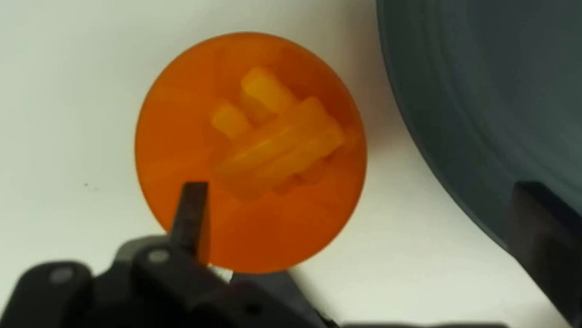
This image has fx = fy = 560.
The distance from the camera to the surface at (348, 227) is 0.258 meters.
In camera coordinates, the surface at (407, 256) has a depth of 0.256 meters.
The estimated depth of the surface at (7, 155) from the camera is 0.284 meters.
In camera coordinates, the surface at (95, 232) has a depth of 0.281 meters.
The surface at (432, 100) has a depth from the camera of 0.221 meters.
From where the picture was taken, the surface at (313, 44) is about 0.249 meters away.
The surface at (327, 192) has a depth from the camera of 0.186 meters.
